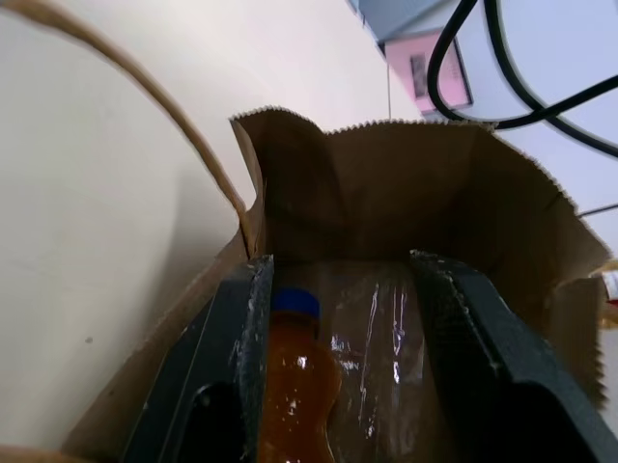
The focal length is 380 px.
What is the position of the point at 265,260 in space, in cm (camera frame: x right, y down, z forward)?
(-1.0, 0.7, 9.5)

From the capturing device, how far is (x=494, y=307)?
6.8 centimetres

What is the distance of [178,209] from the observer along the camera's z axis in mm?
176

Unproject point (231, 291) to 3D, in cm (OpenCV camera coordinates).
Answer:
(-1.5, 1.2, 7.5)

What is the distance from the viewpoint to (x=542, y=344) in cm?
6.1

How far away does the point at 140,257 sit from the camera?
0.535 ft

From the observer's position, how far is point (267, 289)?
0.090 metres

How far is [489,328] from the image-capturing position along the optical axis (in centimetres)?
6.3

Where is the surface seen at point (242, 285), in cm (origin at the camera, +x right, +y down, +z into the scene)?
(-1.3, 1.1, 7.7)

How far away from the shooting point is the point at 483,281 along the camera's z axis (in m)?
0.075

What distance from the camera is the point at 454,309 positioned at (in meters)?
0.072

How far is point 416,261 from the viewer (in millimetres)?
96
